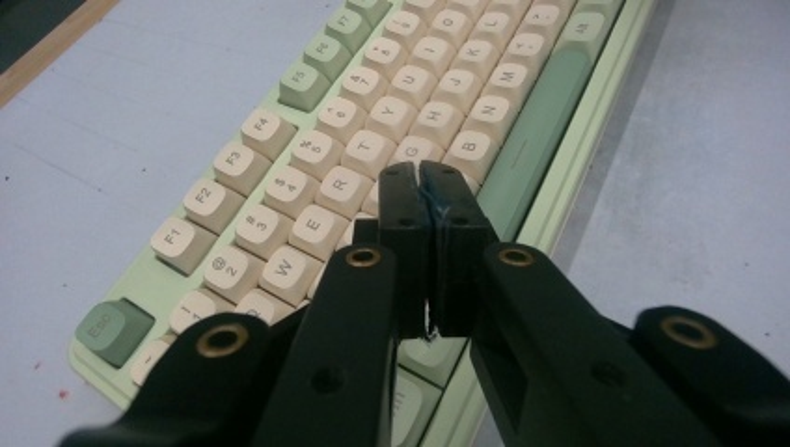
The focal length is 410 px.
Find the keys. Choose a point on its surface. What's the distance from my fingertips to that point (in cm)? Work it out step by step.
Where the fingertips would meet: pixel (413, 206), depth ≈ 10.8 cm
Keys: pixel (371, 148), depth ≈ 15.9 cm
Ahead = object depth − fingertip depth = 15.9 − 10.8 = 5.1 cm
Right of the fingertips ≈ -1.4 cm
Down from the fingertips ≈ -2.5 cm
Distance = √(ahead² + right² + down²) = √(5.1² + (-1.4)² + (-2.5)²) = 5.8 cm
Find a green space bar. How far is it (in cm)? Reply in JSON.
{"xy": [533, 131], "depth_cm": 14.9}
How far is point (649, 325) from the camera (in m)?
0.063
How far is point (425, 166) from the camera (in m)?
0.110
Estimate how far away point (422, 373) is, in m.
0.120
